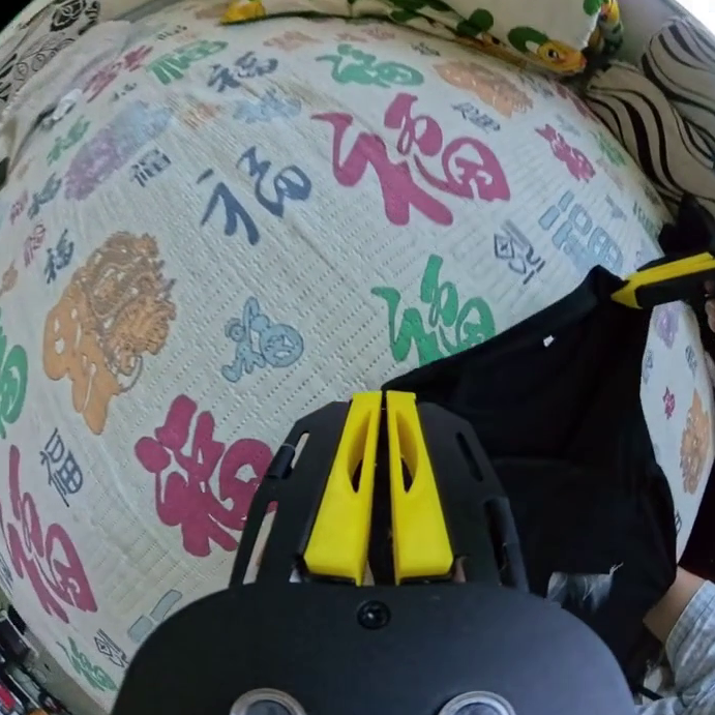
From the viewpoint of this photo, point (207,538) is 0.227 metres away.
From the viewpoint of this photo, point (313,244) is 0.281 metres away.
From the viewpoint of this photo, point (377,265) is 0.284 metres away.
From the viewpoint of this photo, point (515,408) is 0.286 metres away.
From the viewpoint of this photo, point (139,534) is 0.218 metres away.
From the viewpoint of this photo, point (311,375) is 0.262 metres away.
